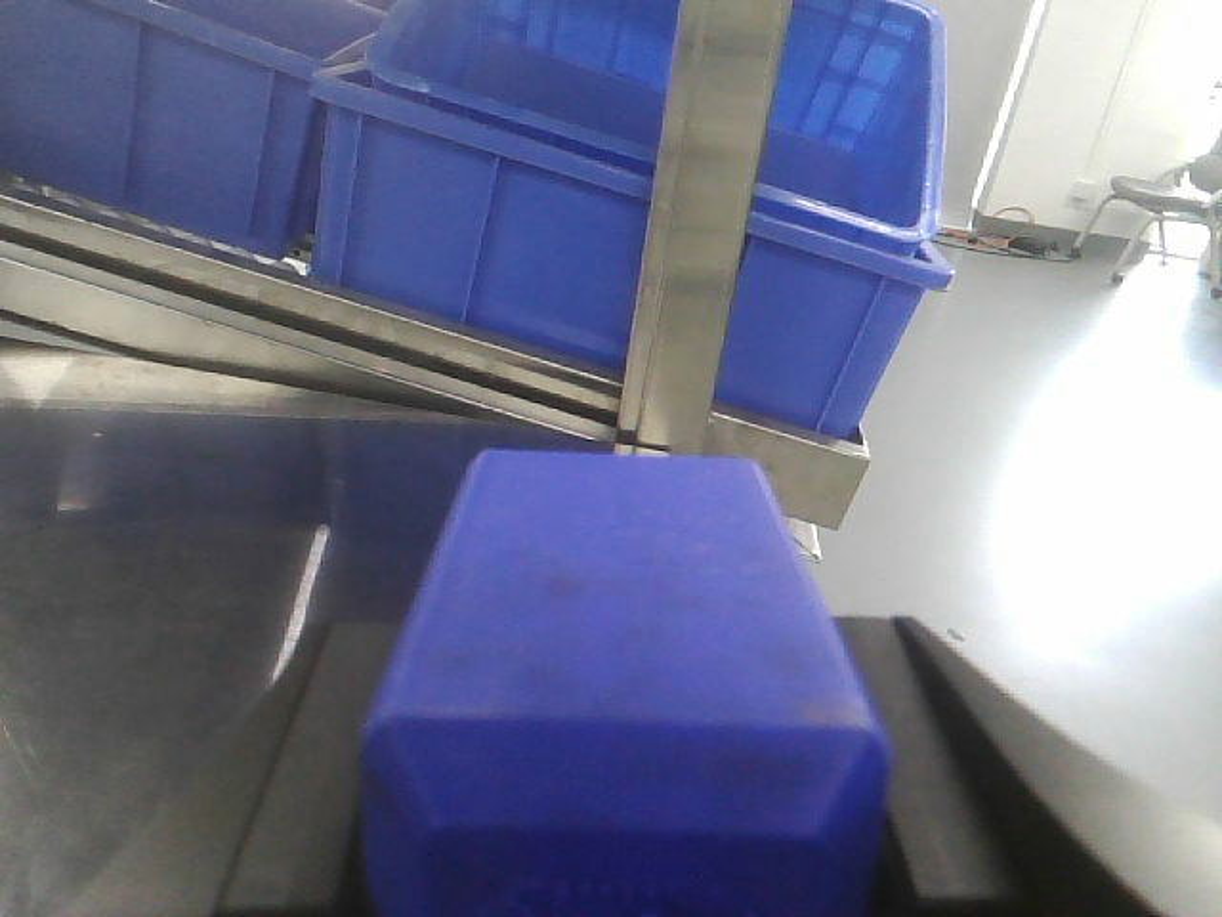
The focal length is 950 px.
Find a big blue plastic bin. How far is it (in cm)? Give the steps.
Pixel: (621, 726)
Endpoints: (382, 684), (860, 684)
Span in the image = 860 − 382 = 478 px
Real span ≈ 3.8 cm
Distance from the camera = focal length × real span / span in the image = 950 × 3.8 / 478 = 7.6 cm
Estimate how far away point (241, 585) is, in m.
0.476
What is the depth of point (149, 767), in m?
0.371
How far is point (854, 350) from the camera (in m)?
0.704
